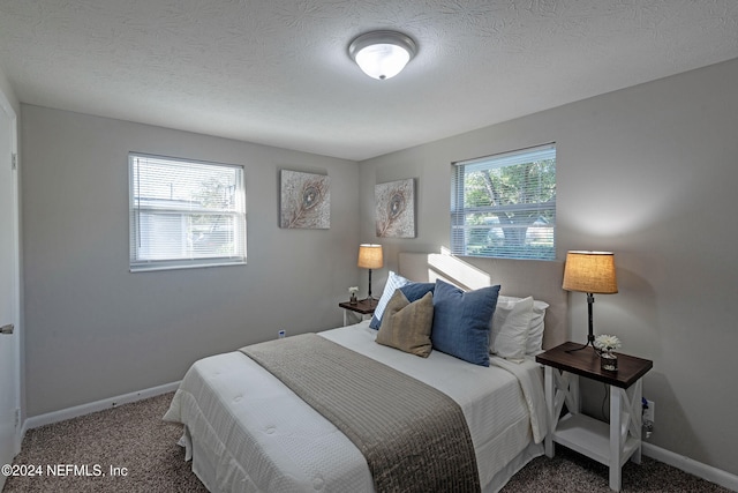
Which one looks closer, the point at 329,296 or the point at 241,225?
the point at 241,225

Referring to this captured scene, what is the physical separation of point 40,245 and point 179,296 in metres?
1.03

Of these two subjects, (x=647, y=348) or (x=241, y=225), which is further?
(x=241, y=225)

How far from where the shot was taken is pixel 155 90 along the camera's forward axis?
7.55ft

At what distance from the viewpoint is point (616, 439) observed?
1.88 metres

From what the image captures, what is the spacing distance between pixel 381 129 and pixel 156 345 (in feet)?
9.15

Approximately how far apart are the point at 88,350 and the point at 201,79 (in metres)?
2.31

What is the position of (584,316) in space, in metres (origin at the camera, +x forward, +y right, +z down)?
(2.48, 1.55, 0.51)

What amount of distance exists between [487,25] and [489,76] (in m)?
0.54

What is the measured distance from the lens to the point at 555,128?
261 centimetres

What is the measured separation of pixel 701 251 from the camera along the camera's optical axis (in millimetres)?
2008

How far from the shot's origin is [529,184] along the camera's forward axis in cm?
285

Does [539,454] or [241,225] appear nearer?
[539,454]

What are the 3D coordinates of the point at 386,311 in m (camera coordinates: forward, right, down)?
(2.67, 0.14, 0.50)

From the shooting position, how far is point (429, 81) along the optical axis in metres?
2.17

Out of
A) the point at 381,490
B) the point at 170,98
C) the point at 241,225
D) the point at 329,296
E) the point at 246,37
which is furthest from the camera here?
the point at 329,296

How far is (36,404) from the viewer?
2570 millimetres

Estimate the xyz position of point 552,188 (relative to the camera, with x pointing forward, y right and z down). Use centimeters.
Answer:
(269, 144, -45)

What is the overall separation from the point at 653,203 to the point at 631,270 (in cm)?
44

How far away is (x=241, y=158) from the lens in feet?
11.5

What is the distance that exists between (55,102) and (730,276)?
4476mm

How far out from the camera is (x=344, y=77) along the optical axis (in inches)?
83.6

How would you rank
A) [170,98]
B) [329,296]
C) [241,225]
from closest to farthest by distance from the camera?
[170,98], [241,225], [329,296]
